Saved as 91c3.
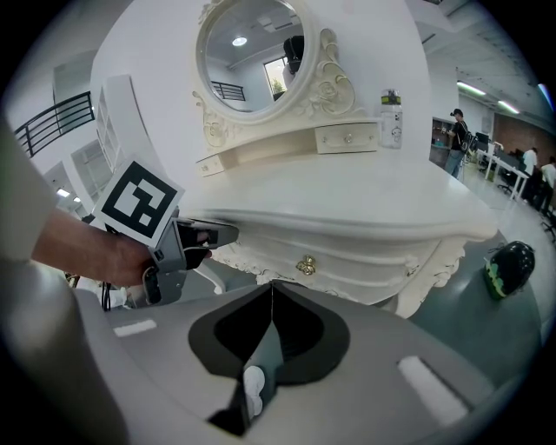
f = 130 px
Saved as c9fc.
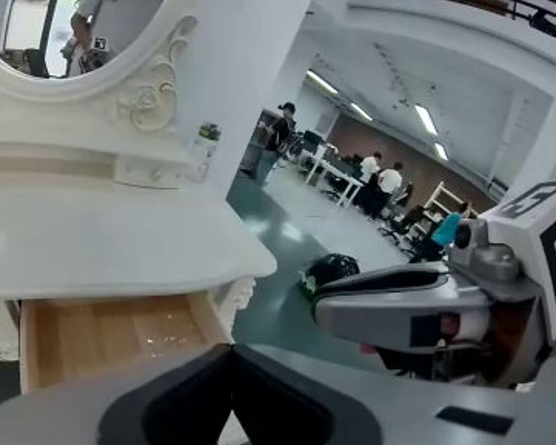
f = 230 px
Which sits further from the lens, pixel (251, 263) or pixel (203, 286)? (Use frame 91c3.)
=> pixel (203, 286)
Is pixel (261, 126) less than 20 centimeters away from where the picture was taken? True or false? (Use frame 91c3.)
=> False.
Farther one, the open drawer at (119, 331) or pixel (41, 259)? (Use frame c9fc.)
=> open drawer at (119, 331)
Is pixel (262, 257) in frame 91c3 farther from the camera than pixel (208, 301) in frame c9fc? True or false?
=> False.
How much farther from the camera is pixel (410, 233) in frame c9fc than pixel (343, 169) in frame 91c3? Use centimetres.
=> 474.5
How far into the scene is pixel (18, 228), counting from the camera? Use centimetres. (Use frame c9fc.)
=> 21.9
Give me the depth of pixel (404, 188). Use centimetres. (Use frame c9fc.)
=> 522.9
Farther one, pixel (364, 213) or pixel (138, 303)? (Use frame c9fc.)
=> pixel (364, 213)
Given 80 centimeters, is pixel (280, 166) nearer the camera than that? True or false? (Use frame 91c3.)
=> True.
